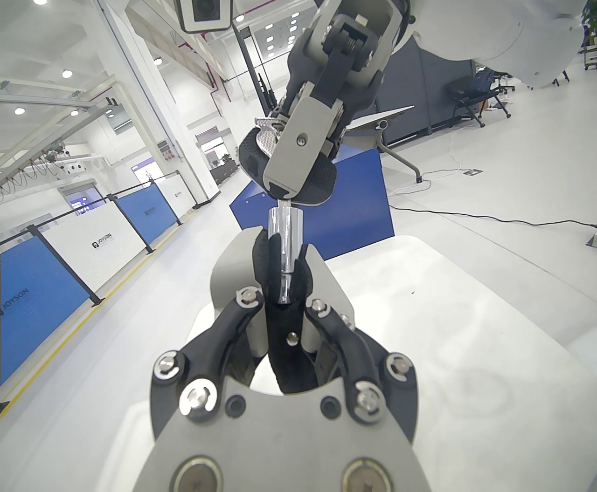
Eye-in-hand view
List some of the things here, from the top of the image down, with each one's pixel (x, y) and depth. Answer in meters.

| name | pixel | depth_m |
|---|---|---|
| black chair | [467, 92] | 3.127 |
| white folding table | [379, 121] | 2.027 |
| white barrier panel | [173, 188] | 5.497 |
| blue barrier panel | [146, 208] | 4.387 |
| blue barrier panel | [356, 215] | 0.596 |
| white barrier panel | [96, 243] | 3.141 |

